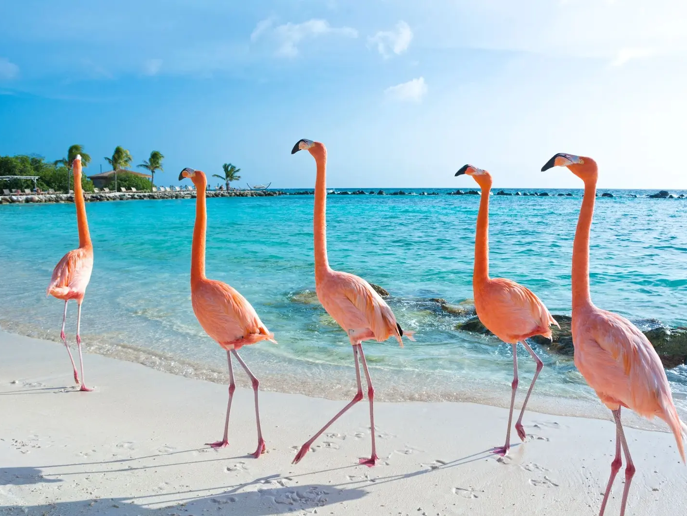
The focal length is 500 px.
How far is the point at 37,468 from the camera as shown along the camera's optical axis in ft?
11.1

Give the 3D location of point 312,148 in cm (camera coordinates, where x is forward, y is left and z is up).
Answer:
(414, 26, 91)

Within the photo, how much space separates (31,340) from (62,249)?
13294 millimetres

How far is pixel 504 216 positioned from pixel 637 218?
876 cm

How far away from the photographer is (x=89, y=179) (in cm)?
7480

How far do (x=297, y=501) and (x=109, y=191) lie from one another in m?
79.3

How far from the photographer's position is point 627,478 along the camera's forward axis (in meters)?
2.78

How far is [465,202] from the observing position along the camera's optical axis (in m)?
67.2

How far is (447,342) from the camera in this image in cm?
752

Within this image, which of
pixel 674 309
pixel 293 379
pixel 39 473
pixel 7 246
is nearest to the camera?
pixel 39 473

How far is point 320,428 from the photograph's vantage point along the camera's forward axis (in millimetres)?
4396

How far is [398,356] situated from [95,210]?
49085mm

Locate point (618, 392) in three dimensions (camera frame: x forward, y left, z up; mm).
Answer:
(2884, -1623, -794)

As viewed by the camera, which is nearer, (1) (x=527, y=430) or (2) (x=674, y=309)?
(1) (x=527, y=430)

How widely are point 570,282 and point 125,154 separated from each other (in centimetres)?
7323

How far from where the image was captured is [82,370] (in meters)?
5.04

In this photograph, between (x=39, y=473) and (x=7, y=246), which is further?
(x=7, y=246)

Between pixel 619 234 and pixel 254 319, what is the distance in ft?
76.2

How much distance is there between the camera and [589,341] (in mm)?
3021

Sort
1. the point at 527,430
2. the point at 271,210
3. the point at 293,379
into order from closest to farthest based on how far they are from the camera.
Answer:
the point at 527,430 < the point at 293,379 < the point at 271,210

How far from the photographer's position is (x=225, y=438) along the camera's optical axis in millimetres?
3883

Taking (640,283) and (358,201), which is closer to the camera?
(640,283)

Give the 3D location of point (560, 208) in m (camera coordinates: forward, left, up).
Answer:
(48.22, -21.36, 4.83)
